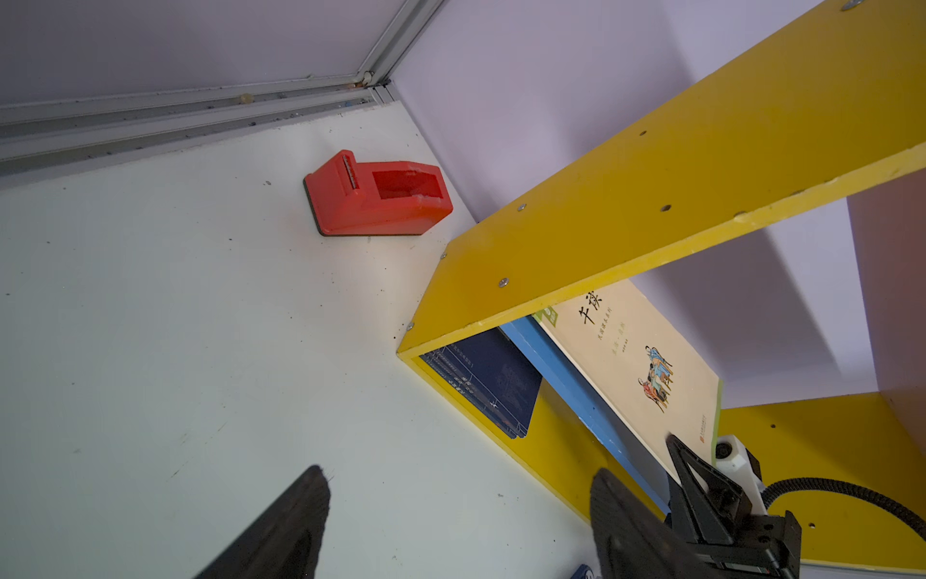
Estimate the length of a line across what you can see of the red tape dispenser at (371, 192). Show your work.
True size ~ 16.1 cm
Endpoints: (307, 193), (447, 191)
Apparent size = sqrt((447 - 307)**2 + (193 - 191)**2) = 140 px
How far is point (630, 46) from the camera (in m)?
0.414
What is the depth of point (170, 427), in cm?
21.3
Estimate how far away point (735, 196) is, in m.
0.180
